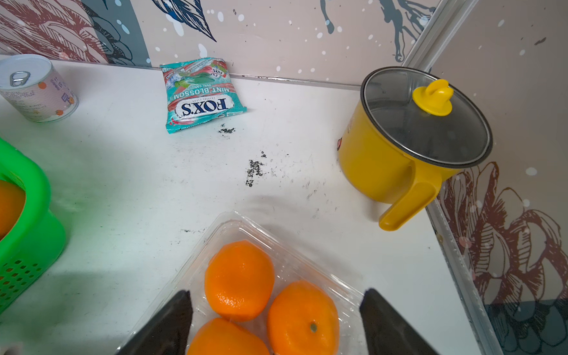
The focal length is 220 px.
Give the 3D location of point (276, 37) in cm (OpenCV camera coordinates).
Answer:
(-1.7, -26.7, 44.3)

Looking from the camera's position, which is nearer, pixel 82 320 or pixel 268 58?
pixel 82 320

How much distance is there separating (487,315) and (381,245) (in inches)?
7.76

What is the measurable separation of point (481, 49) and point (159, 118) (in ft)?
1.773

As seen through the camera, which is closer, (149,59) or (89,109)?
(89,109)

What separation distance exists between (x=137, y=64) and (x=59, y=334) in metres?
0.461

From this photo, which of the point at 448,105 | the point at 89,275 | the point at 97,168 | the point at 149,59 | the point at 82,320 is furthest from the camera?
the point at 149,59

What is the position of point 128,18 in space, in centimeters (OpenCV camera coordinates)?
(-29.6, -28.0, 39.8)

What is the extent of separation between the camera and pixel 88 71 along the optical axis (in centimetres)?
40.1

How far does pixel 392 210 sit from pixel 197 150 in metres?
0.299

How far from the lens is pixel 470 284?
36.1 centimetres

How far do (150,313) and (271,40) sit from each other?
1.554 feet

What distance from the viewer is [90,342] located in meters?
0.215

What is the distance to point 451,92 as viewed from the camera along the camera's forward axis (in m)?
0.260

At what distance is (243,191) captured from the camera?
0.329 meters

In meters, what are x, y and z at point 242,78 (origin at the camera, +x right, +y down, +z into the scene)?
(-0.094, -0.208, 0.485)

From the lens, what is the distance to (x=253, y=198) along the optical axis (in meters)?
0.325

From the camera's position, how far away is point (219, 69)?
1.353ft

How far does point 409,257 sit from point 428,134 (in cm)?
16.5

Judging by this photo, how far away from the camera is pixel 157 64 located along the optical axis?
464 millimetres

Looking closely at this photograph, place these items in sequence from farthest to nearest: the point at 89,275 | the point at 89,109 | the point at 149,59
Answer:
the point at 149,59
the point at 89,109
the point at 89,275

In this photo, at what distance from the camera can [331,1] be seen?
1.310 feet
